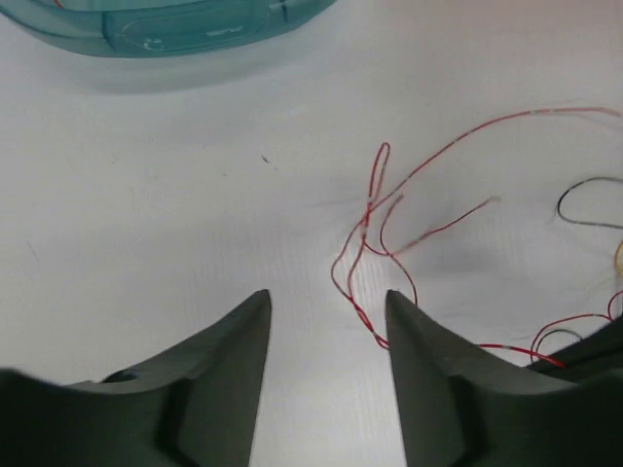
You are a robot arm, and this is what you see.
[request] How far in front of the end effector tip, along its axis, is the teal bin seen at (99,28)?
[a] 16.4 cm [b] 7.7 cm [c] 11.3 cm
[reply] a
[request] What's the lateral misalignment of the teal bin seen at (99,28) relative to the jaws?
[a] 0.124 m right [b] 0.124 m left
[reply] b
